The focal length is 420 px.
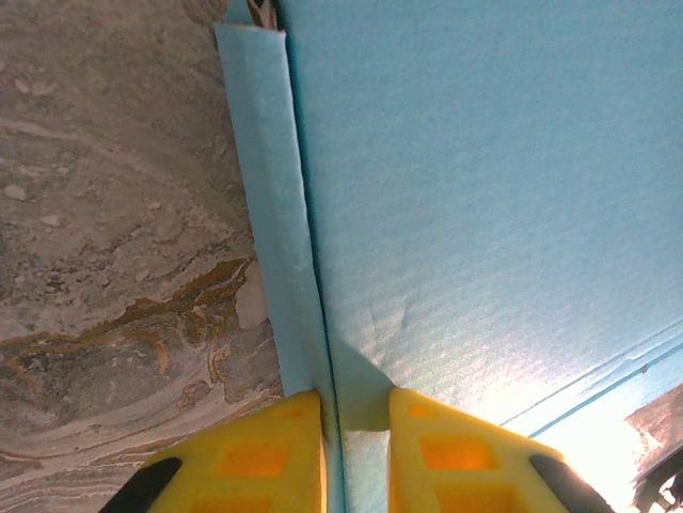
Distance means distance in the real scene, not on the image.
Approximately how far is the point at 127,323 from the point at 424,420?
0.214 feet

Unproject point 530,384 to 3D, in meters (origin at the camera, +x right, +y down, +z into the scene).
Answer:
(0.069, 0.047, 0.155)

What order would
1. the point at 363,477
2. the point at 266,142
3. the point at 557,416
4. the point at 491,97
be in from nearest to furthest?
the point at 266,142, the point at 491,97, the point at 363,477, the point at 557,416

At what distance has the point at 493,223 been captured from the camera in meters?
0.112

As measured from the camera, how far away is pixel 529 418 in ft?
0.553

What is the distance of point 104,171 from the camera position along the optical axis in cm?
7.6

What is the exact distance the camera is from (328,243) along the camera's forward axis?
8.9 cm

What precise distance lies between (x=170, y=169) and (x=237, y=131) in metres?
0.015

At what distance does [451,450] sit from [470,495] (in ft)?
0.043

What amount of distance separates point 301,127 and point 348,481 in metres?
0.099

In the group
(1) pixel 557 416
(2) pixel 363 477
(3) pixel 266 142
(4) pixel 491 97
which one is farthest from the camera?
(1) pixel 557 416

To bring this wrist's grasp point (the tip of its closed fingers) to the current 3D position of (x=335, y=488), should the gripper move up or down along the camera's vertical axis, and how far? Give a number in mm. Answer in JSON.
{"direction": "down", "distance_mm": 31}

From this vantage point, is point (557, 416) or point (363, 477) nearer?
point (363, 477)

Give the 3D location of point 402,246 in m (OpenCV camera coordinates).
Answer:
(0.013, -0.003, 0.099)

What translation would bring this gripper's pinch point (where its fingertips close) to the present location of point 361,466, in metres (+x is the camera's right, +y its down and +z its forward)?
(0.003, 0.024, 0.024)

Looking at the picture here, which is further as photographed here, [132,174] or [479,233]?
[479,233]

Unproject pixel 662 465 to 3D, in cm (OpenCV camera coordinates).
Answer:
(26.5, 17.5, 34.8)

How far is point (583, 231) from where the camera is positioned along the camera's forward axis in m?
0.134

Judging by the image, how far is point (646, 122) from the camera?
13.0 centimetres

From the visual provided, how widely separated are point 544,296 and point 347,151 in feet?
0.293

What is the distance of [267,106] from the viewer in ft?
0.241

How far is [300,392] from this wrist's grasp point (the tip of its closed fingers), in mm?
14

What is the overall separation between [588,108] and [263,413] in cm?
11.5

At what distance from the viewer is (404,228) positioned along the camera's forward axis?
98mm

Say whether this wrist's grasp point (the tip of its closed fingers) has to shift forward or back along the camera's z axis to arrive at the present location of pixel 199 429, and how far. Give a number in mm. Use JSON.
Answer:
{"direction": "forward", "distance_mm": 19}

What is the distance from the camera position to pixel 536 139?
11.0 centimetres
